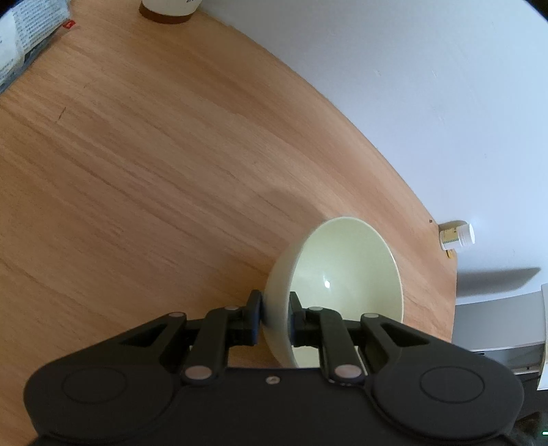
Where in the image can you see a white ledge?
(496, 315)

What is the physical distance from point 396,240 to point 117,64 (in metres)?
0.35

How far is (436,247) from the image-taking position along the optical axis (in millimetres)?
387

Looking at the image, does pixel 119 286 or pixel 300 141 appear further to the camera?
pixel 300 141

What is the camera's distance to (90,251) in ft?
0.39

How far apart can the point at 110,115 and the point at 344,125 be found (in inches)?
10.13

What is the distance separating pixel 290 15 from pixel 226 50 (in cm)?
8.2

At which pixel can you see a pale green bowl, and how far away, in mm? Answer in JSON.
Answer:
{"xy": [346, 270], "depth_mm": 179}

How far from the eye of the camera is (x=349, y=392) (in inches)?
1.98

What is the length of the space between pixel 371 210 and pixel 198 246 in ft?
0.67

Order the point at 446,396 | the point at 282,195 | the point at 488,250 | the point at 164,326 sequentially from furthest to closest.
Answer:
the point at 488,250, the point at 282,195, the point at 164,326, the point at 446,396

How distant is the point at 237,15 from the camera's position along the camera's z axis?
209 millimetres

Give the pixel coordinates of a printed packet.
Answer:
[24, 37]

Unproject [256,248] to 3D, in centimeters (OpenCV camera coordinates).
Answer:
(-1.2, 1.3, 18.2)

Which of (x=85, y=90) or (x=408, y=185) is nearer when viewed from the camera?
(x=85, y=90)

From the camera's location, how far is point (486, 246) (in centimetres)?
40.6

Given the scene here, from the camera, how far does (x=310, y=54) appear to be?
238mm

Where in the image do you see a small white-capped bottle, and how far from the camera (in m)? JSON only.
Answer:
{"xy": [457, 235], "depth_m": 0.379}

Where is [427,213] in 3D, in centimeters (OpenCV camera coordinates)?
(27.3, -2.9, 38.9)

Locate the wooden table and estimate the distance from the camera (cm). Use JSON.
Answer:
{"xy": [136, 154], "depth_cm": 14.5}

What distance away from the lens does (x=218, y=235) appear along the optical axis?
168 millimetres

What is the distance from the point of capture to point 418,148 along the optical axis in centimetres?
29.9
